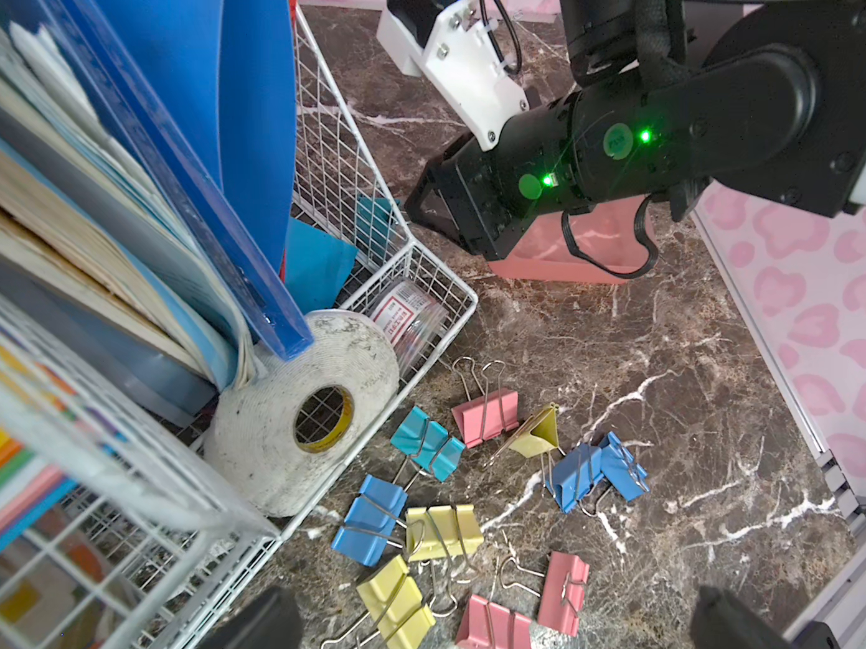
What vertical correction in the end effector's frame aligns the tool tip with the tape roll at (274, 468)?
Move 59 mm down.
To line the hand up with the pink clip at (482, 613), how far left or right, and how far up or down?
Just 10 mm left and 191 mm down.
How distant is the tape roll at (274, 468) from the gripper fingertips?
I estimate 180 mm.
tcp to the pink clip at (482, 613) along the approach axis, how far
Approx. 132 mm.
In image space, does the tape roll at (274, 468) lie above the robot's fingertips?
Yes.
